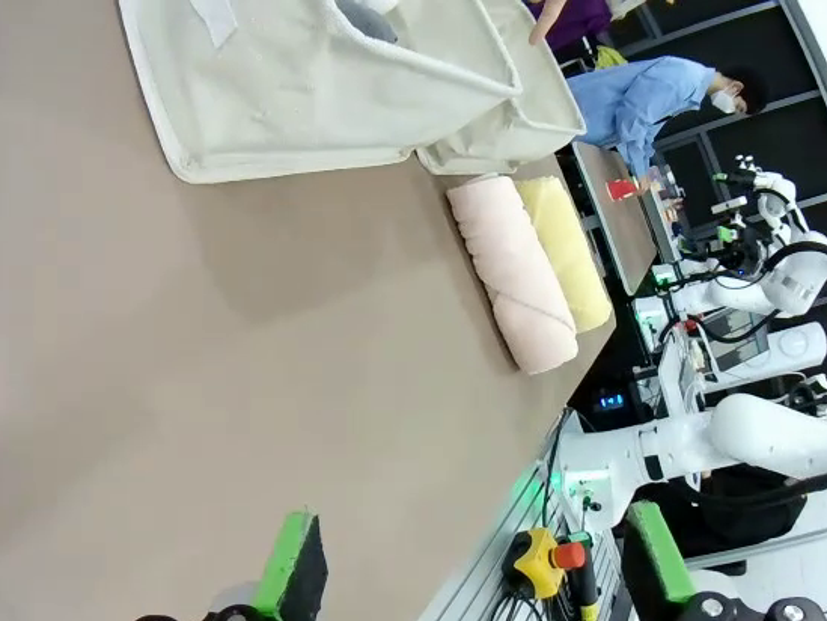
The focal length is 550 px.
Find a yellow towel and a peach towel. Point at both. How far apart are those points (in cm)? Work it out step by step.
Yellow towel: pixel (565, 241), depth ≈ 68.7 cm
Peach towel: pixel (512, 272), depth ≈ 54.8 cm
Offset in the image plane ≈ 10.5 cm
Depth offset = 68.7 - 54.8 = 13.9 cm
Straight-line distance = √(offset in the image plane² + depth offset²) = √(10.5² + 13.9²) = 17.4 cm
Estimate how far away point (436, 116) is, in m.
0.384
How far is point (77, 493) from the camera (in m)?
0.188
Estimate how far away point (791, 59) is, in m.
3.330
